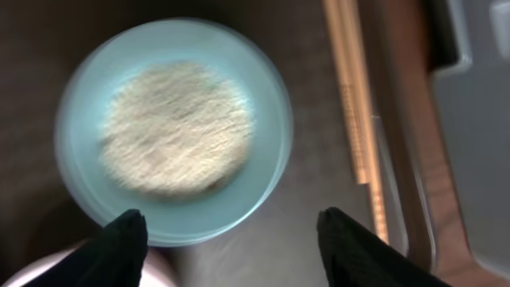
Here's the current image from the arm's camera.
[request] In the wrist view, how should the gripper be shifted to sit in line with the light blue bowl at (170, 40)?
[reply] left: 1.4 inches, up: 1.1 inches
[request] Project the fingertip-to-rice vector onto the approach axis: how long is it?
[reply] ~4.0 inches
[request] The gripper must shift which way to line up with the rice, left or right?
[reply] left
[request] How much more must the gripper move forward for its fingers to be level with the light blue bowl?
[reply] ~4.6 inches
